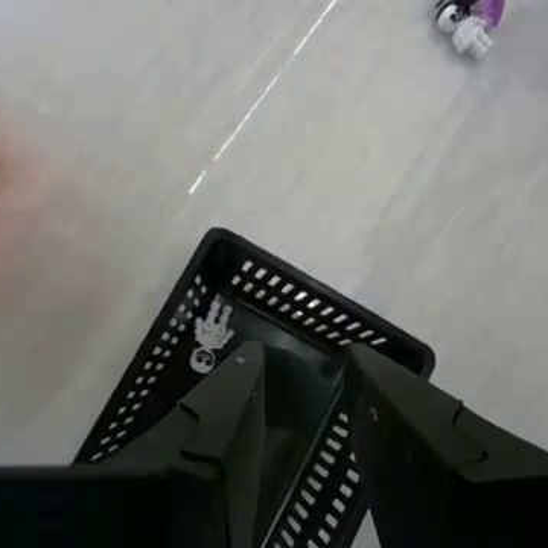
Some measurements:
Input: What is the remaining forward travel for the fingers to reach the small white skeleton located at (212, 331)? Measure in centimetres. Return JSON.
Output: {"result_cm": 12}
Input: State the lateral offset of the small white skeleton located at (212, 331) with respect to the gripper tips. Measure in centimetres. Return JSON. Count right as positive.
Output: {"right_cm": -3}
